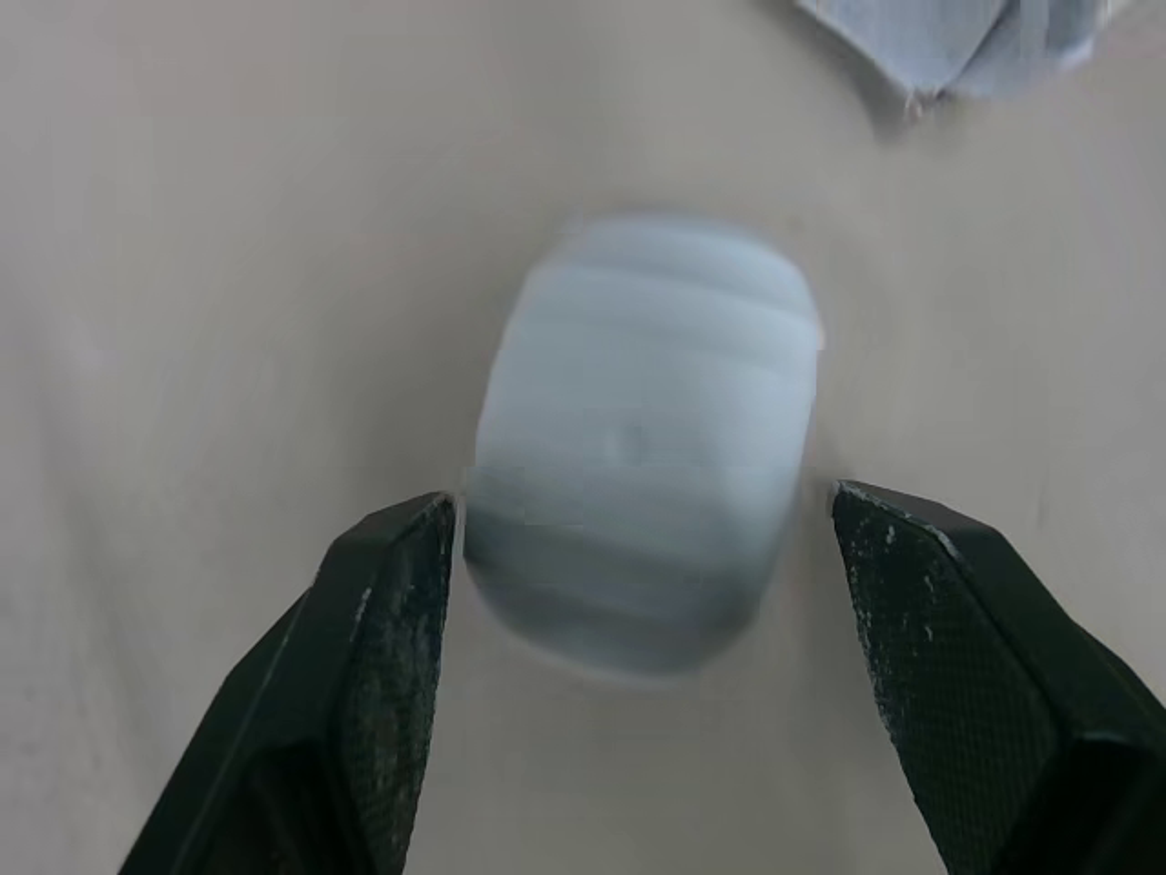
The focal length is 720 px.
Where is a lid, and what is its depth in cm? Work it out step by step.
Pixel: (640, 465)
Endpoints: (588, 664), (692, 221)
Apparent size = sqrt((692 - 588)^2 + (664 - 221)^2) = 455 px
Actual size: about 6.0 cm
Depth = focal length * actual size / apparent size = 720 * 6.0 / 455 = 9.5 cm
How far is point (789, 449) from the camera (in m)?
0.09
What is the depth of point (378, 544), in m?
0.07
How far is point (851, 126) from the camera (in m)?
0.12
